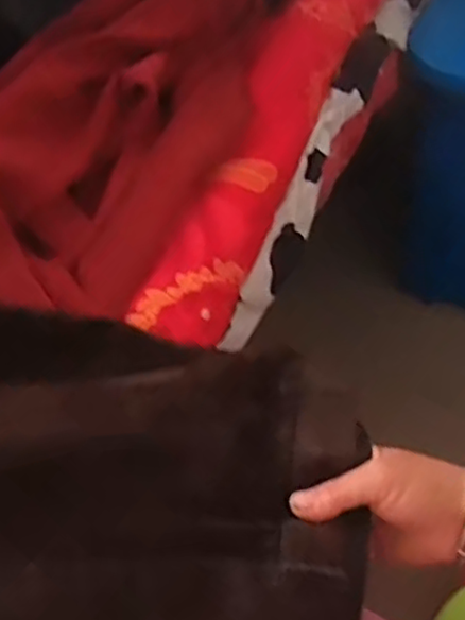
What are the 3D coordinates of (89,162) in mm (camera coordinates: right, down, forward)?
(-126, -130, 673)

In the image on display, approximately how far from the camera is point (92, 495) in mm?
420

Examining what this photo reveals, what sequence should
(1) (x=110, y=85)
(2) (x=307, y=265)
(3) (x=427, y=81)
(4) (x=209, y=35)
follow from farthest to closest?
(2) (x=307, y=265) > (3) (x=427, y=81) > (4) (x=209, y=35) > (1) (x=110, y=85)

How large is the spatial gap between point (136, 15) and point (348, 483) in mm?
538

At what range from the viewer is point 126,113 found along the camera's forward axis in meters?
0.69

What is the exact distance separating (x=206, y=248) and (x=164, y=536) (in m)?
0.29

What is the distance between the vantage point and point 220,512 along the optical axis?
429 millimetres

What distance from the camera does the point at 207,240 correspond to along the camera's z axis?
655mm

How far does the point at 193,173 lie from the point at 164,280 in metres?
0.12

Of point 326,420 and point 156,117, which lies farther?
point 156,117

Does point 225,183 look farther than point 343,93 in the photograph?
No

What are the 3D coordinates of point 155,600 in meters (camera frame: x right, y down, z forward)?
(-0.041, 0.156, 0.401)

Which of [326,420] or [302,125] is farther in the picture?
[302,125]

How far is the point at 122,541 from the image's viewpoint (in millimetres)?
412

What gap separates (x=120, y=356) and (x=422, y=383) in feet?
3.34

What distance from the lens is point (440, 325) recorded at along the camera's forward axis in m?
1.35

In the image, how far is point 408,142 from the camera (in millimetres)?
1186

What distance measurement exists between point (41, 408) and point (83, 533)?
3.12 inches

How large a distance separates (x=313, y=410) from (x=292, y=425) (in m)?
0.02

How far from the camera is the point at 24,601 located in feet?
1.30

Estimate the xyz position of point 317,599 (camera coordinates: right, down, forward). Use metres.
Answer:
(0.047, 0.160, 0.407)

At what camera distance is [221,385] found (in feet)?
1.61

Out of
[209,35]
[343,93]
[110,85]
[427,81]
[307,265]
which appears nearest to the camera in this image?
[110,85]
